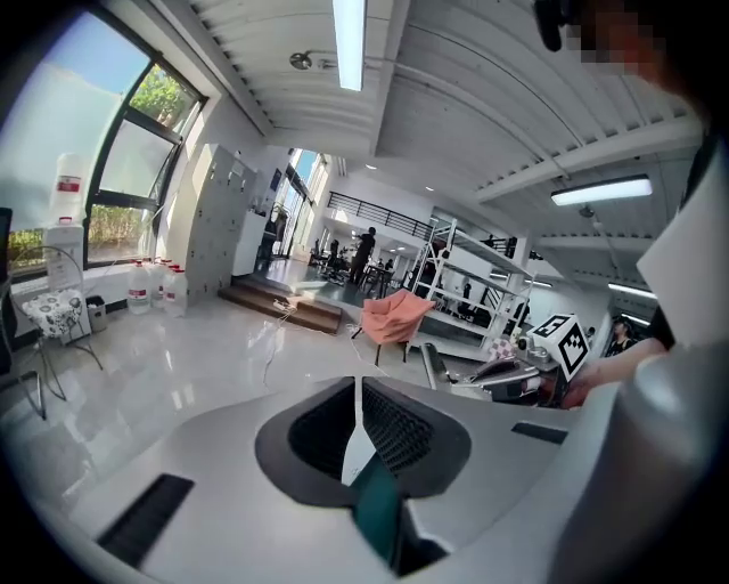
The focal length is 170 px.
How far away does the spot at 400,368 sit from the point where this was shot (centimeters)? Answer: about 190.4 centimeters
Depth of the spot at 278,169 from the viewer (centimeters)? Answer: about 295.2 centimeters
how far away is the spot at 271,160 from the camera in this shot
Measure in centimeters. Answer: about 260.2 centimeters
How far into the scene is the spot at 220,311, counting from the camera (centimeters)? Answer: about 174.1 centimeters
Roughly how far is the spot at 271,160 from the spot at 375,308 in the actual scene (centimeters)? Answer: about 336.0 centimeters
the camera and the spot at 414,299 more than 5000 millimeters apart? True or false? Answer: false
